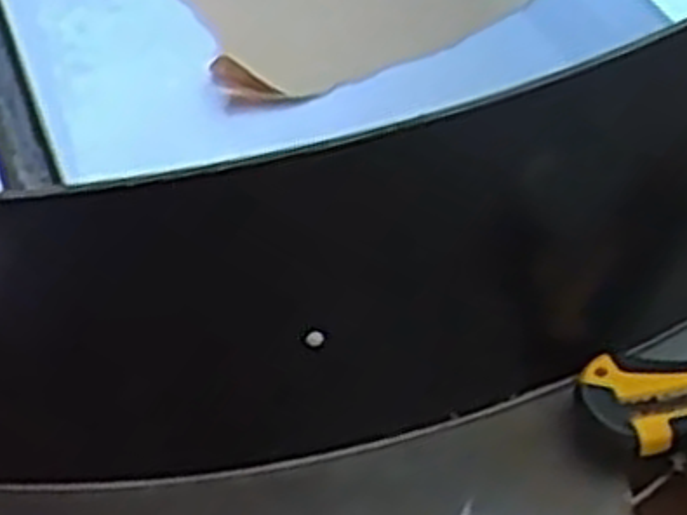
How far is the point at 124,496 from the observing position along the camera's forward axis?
1.677ft

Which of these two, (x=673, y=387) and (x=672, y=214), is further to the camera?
(x=672, y=214)

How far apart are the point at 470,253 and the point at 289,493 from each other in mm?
114

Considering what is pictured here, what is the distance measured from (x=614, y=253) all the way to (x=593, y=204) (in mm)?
53

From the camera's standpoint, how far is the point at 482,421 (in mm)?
509

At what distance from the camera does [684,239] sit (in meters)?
0.596

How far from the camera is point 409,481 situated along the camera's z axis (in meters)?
0.496

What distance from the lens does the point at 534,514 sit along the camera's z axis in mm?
481

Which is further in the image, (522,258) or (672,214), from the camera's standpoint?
(672,214)

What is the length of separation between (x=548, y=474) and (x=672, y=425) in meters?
0.050

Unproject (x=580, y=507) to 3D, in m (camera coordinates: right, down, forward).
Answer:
(0.088, 0.093, 0.480)

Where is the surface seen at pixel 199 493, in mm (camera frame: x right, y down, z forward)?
(-55, 91, 503)

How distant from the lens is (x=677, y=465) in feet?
1.561

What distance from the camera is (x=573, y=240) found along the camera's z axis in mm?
531

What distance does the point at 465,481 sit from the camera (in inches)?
19.39

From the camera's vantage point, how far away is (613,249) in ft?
1.854

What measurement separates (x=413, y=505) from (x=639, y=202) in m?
0.166

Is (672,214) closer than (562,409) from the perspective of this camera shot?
No

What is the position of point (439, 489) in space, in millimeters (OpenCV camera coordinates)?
(36, 88, 491)

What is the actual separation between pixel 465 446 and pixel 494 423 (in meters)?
0.015

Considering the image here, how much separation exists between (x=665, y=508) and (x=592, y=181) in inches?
5.10
